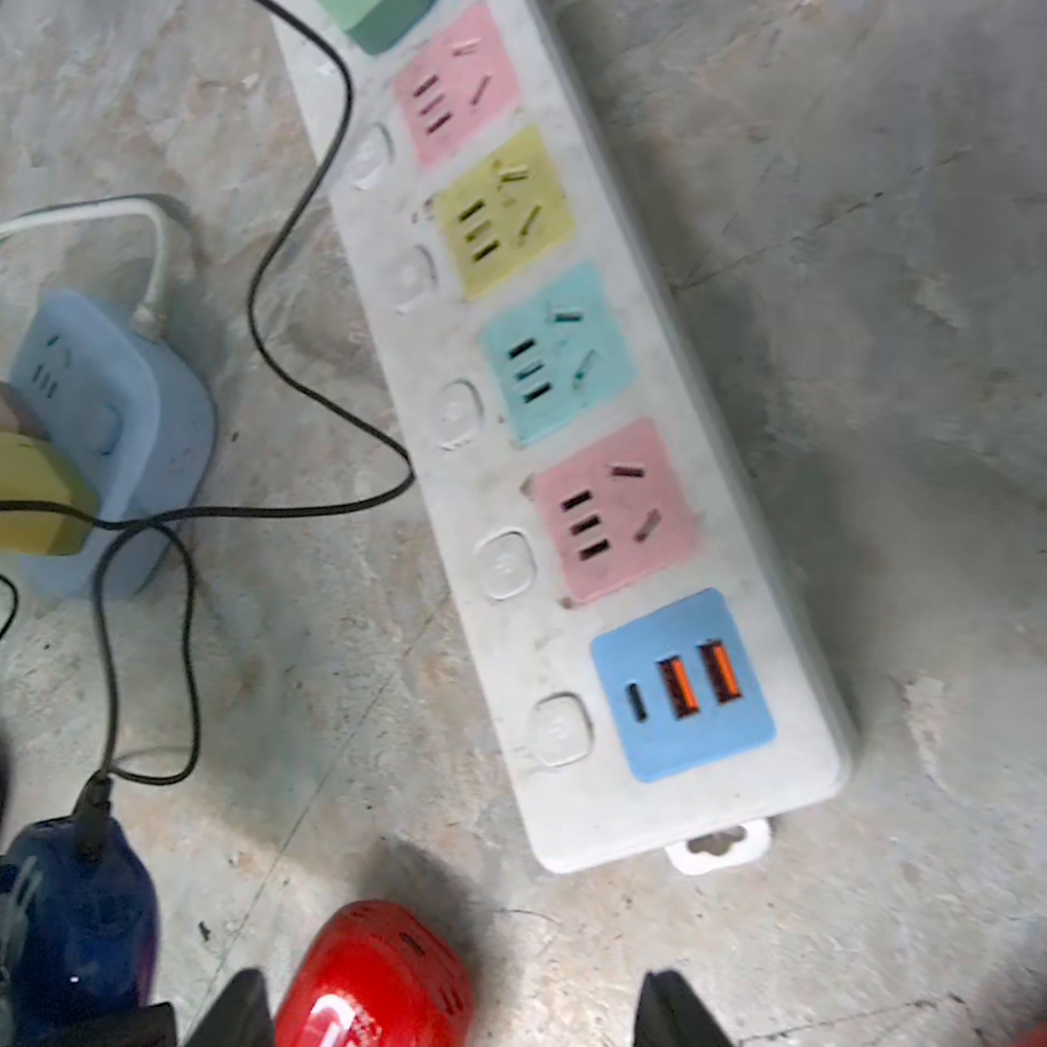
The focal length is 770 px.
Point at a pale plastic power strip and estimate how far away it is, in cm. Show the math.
Location: (540, 602)
Edges: (403, 429), (685, 340)
Apparent size = sqrt((685 - 403)**2 + (429 - 340)**2) = 296 px
Physical size ~ 7.7 cm
Depth = focal length * physical size / apparent size = 770 * 7.7 / 296 = 20.0 cm
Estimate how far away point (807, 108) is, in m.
0.202
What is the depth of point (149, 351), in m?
0.290
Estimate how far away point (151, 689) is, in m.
0.303
